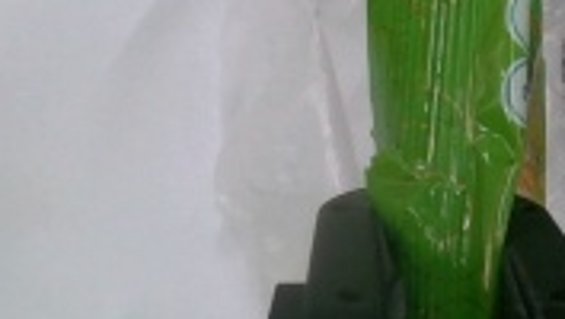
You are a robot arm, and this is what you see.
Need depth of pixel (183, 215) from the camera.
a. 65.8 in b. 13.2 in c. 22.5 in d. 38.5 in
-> b. 13.2 in
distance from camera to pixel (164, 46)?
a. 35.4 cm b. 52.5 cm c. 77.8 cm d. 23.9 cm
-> a. 35.4 cm
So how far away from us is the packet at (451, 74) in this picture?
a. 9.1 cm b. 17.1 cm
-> a. 9.1 cm
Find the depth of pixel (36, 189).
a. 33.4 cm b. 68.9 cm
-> a. 33.4 cm
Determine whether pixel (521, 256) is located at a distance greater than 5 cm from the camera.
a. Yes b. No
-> a. Yes
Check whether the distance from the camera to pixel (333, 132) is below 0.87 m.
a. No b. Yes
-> b. Yes
